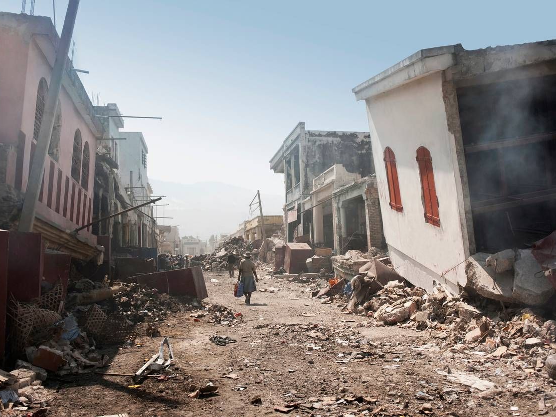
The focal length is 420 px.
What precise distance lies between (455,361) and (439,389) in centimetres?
114

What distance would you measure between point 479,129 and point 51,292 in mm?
8722

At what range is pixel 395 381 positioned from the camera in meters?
4.64

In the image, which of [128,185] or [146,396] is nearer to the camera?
[146,396]

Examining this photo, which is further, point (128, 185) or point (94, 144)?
point (128, 185)

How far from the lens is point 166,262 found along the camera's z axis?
883 inches

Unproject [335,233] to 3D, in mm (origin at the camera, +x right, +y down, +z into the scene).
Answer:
(2908, 1281, 21636)

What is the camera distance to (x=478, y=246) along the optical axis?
8005 mm

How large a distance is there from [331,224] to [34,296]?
20.4m

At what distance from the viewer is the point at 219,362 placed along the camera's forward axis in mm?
5652

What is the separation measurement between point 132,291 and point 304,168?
17.5 m

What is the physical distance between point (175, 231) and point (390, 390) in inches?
2634

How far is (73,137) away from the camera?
1266cm

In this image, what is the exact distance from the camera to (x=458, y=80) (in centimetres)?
770

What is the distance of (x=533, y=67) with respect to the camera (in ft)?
25.6

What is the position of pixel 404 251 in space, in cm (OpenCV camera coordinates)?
(316, 108, 1073)

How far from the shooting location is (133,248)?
20.3 meters

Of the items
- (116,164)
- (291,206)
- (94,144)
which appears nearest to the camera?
(94,144)

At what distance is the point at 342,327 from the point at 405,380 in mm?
3308

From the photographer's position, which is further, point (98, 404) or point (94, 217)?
point (94, 217)

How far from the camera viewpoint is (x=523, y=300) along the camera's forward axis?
600 cm

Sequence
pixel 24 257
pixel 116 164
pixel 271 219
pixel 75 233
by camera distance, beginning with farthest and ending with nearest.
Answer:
pixel 271 219 → pixel 116 164 → pixel 75 233 → pixel 24 257

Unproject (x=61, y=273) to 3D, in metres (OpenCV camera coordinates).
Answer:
(-3.85, 1.16, 7.43)
